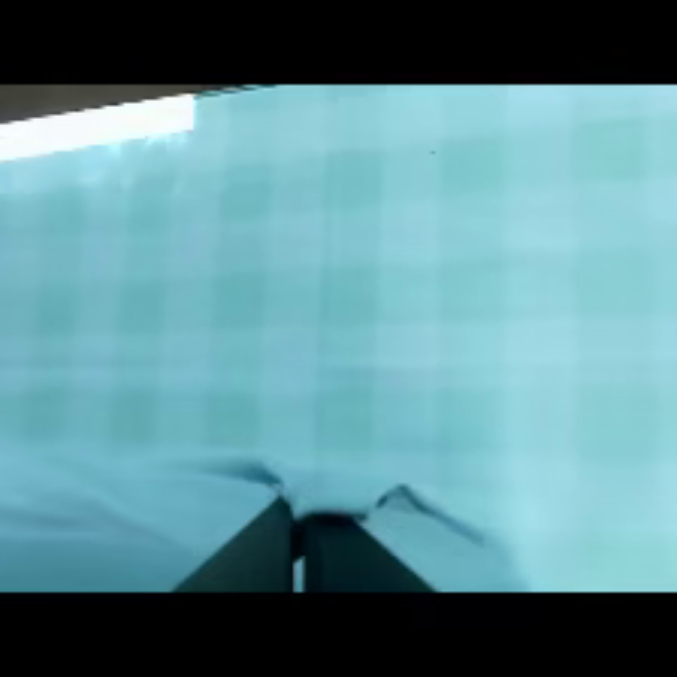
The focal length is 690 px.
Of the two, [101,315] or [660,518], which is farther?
[101,315]

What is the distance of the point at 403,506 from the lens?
0.423 metres

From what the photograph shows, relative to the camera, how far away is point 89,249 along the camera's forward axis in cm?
54.2

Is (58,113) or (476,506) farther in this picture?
(58,113)

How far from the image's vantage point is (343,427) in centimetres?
44.7

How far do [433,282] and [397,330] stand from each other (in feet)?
0.127

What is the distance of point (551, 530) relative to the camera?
39.1 cm

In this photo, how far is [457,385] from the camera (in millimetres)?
427

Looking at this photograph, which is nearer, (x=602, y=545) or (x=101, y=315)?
(x=602, y=545)

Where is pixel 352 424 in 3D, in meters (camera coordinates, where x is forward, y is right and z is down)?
(0.445, 0.037, 0.031)

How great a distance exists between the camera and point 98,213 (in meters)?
0.546

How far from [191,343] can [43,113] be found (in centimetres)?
25.4

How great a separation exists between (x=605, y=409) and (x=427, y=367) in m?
0.105

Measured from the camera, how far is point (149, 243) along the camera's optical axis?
525 mm

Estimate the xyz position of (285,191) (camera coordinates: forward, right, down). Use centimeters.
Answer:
(49.3, -0.6, -13.1)

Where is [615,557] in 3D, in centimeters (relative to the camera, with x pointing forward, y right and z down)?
(37.7, 17.4, 9.9)

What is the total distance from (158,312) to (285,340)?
0.342 feet

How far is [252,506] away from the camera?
448 mm

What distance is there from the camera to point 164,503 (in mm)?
470

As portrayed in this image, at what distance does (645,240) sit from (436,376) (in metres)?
0.143

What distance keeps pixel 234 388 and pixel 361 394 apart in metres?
0.090
